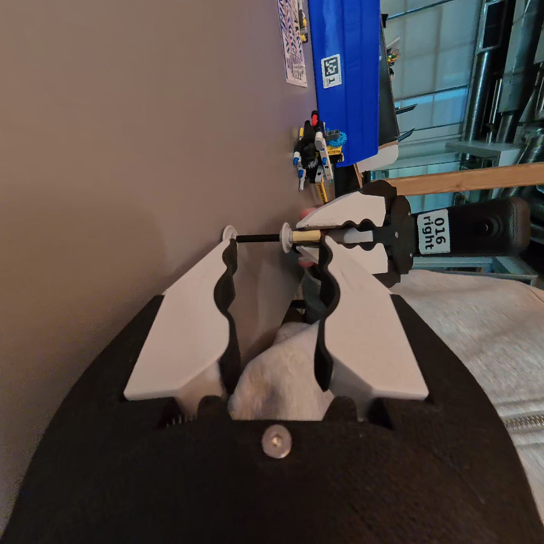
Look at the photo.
### From where this photo was taken, how far away is the point at (246, 50)?
[A] 0.096 m
[B] 0.195 m
[B] 0.195 m

### Estimate the camera's range to the point at (335, 312).
[A] 0.856 m
[B] 0.397 m
[C] 0.184 m
[D] 0.086 m
[D] 0.086 m

### Guess how far the point at (117, 287) is from the lens.
[A] 0.099 m
[B] 0.054 m
[A] 0.099 m

### If you measured straight from the point at (214, 135) to the point at (255, 478) with a ruler, what would you get?
[A] 0.167 m
[B] 0.765 m
[C] 0.358 m
[D] 1.635 m
[A] 0.167 m

### Tell me the distance between the camera and the point at (451, 25).
[A] 2.204 m
[B] 9.564 m
[C] 4.591 m
[C] 4.591 m

### what is distance of the point at (214, 135) to the camera
[A] 0.321 m
[B] 0.657 m
[C] 0.157 m
[D] 0.077 m
[C] 0.157 m

